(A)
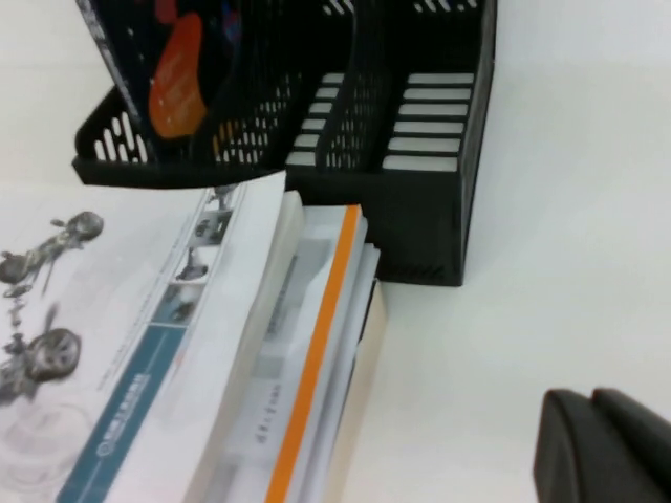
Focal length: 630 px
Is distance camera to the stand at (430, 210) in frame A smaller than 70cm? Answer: Yes
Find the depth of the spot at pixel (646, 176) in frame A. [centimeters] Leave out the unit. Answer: 46.0
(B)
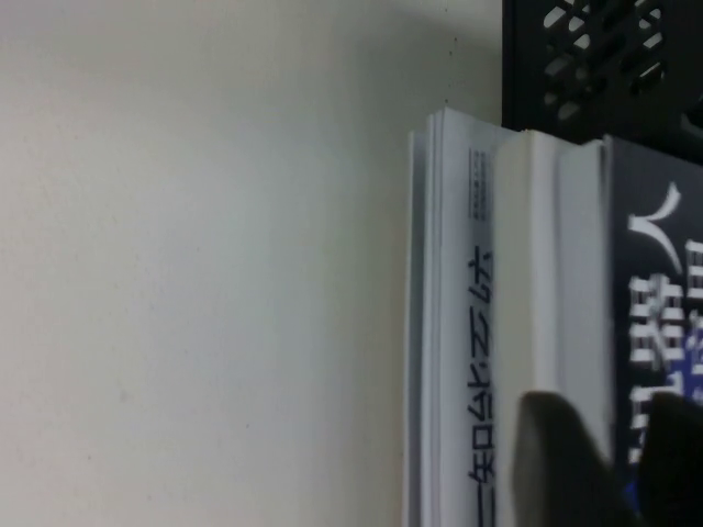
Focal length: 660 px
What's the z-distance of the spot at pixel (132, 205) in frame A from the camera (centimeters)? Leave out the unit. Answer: 37.8
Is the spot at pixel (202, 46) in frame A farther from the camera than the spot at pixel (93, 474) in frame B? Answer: Yes
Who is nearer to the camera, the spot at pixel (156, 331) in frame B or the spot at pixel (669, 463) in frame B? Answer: spot at pixel (669, 463) in frame B
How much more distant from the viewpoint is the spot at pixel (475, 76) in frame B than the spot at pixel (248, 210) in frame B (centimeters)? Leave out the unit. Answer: 10.2
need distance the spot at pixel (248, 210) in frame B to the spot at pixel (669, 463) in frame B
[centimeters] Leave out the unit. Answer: 20.8
